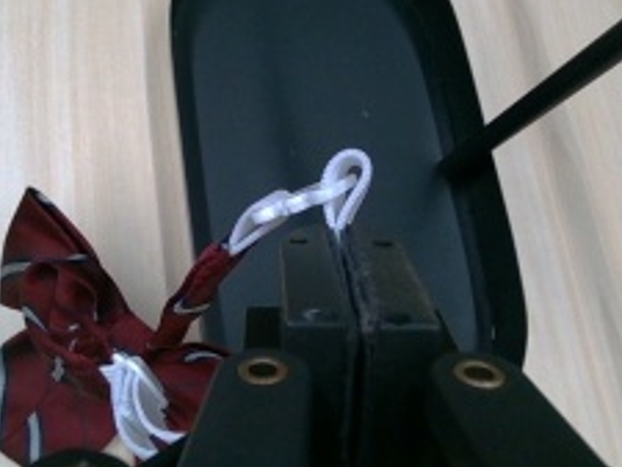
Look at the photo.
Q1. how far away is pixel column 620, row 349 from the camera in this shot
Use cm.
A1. 34.3

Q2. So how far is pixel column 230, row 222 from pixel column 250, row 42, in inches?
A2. 4.0

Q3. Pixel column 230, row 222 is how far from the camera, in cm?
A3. 29.7

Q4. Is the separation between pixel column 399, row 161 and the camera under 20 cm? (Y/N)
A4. N.

